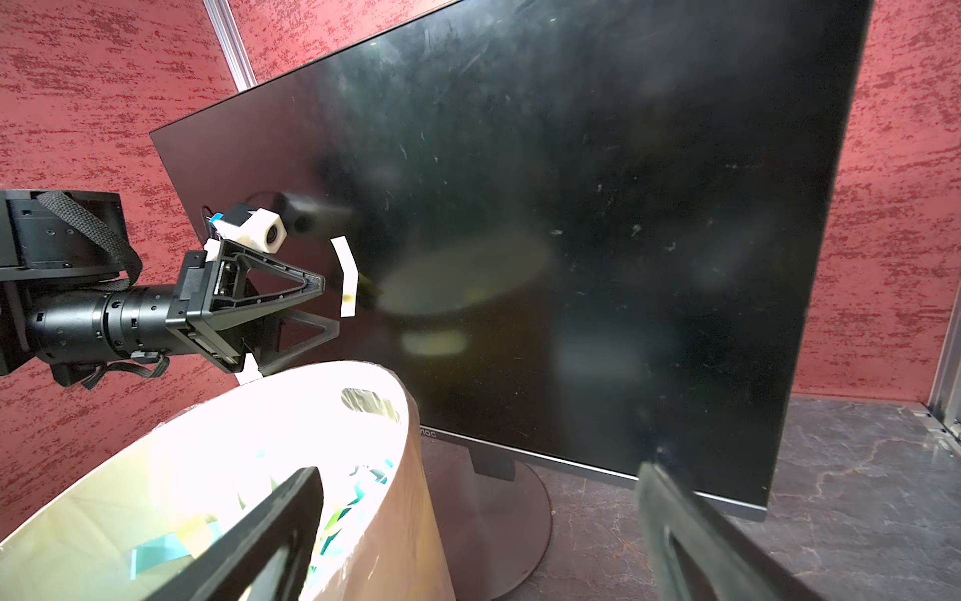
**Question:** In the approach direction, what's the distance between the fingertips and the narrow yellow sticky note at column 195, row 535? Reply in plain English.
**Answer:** Counting only the direction the gripper points, the narrow yellow sticky note at column 195, row 535 is ahead of the jaw tips by 0.116 metres.

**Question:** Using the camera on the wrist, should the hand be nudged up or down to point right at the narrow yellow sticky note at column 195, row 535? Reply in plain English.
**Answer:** Going by the hand-eye camera, the hand must shift toward the narrow yellow sticky note at column 195, row 535 down.

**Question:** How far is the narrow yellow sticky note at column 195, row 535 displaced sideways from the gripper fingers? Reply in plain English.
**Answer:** Compared with the fingertips, the narrow yellow sticky note at column 195, row 535 sits off to the side by 0.253 metres to the left.

